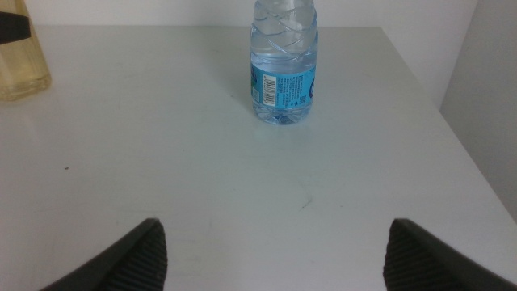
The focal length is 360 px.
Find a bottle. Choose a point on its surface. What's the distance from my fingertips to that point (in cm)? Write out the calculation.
Where the fingertips would meet: pixel (278, 242), depth ≈ 11.9 cm
Bottle: pixel (284, 27), depth ≈ 31.9 cm
Ahead = object depth - fingertip depth = 31.9 - 11.9 = 20.0 cm
Right of the fingertips ≈ 1.6 cm
Down from the fingertips ≈ -13.3 cm
Straight-line distance = √(ahead² + right² + down²) = √(20.0² + 1.6² + (-13.3)²) = 24.1 cm
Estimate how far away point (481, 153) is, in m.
0.545
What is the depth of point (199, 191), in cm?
29.7
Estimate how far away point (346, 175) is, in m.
0.310
